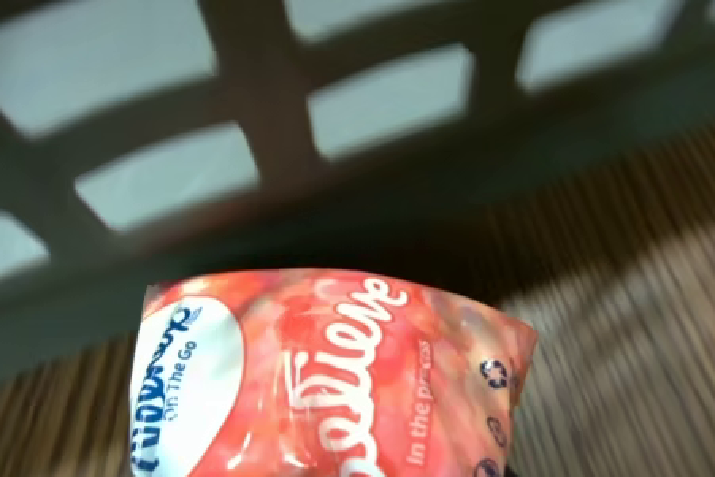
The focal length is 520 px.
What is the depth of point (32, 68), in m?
0.059
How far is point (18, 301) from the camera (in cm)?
9.7
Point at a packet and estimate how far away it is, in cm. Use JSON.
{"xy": [327, 382], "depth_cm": 6.6}
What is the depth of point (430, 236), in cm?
13.3
